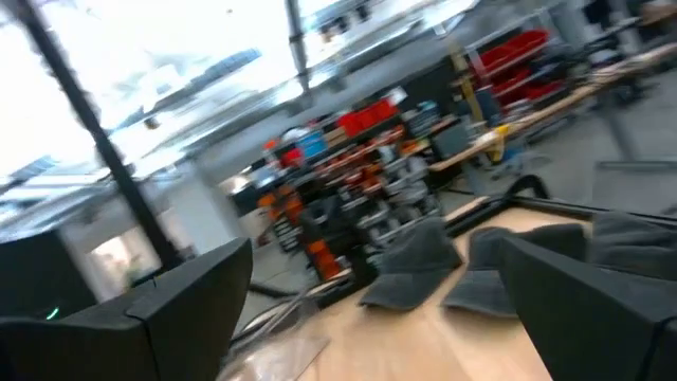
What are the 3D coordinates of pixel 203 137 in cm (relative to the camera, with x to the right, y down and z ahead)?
(-186.1, -77.0, 471.4)

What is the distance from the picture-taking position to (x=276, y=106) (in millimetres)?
4822

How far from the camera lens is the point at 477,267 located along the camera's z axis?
20.19 inches

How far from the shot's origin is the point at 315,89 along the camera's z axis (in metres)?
4.835

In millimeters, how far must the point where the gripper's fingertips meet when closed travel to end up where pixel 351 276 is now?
691

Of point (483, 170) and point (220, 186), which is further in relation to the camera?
point (220, 186)

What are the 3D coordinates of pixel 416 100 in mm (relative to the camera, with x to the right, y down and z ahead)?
(873, -1050, 3875)

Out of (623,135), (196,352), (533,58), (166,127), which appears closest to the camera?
(196,352)

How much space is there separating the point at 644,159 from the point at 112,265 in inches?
214.43

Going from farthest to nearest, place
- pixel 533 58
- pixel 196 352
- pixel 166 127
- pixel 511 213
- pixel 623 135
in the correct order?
pixel 166 127, pixel 533 58, pixel 623 135, pixel 511 213, pixel 196 352

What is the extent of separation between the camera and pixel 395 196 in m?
2.379

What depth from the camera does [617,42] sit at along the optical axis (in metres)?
3.864

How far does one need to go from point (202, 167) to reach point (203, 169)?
33mm

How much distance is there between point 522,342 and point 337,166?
6.613ft

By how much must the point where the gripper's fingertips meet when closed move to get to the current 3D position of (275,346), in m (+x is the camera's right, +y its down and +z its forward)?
(-0.111, 0.224, 0.431)

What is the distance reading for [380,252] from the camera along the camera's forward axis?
802mm

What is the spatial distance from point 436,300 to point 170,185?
16.043 feet

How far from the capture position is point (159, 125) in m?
4.452

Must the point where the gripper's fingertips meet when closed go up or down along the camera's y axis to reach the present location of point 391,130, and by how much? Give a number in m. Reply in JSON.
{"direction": "up", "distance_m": 0.460}

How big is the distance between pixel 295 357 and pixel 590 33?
522.3cm

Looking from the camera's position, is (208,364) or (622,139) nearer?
(208,364)

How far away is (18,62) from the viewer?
3.091m

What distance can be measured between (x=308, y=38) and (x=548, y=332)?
485.8 cm

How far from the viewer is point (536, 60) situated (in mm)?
3552

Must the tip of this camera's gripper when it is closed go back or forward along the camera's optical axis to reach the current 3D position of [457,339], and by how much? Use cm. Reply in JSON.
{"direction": "forward", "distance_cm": 33.6}

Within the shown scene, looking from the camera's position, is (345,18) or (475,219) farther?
(345,18)

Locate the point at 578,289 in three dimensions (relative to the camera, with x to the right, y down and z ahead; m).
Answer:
(0.052, 0.021, 0.074)
